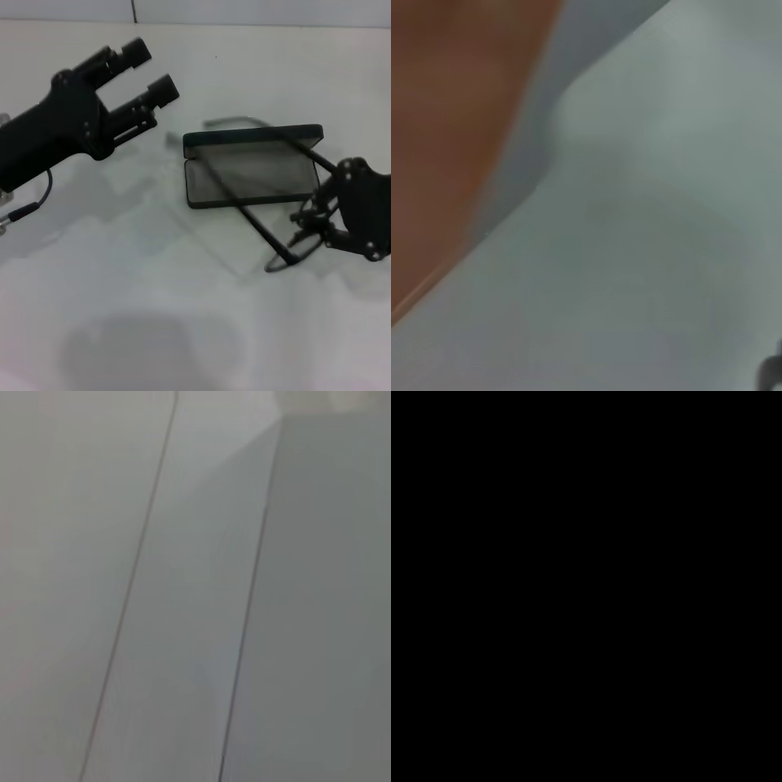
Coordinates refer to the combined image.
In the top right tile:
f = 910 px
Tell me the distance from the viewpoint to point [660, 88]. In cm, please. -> 55.8
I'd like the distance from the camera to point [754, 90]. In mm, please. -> 592
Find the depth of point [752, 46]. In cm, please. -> 62.3
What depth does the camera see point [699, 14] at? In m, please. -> 0.621
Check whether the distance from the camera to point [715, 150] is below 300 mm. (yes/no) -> No.
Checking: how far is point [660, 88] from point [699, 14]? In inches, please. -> 3.6
